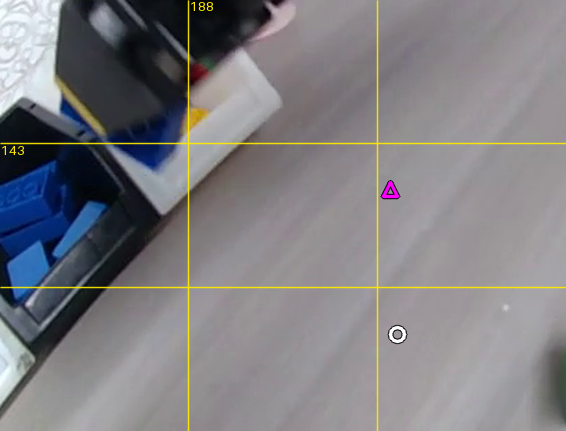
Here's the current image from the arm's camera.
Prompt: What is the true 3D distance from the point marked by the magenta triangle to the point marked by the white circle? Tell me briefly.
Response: My estimate is 10.6 centimeters.

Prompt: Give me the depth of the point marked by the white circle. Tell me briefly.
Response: Somewhere near 29.2 centimeters.

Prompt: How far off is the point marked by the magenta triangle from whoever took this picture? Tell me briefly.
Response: About 36.3 centimeters from the camera.

